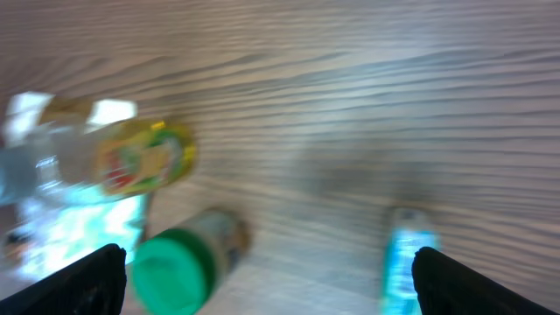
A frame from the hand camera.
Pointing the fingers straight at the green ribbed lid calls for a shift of 76mm to the left and 87mm down.
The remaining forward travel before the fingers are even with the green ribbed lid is 82mm.
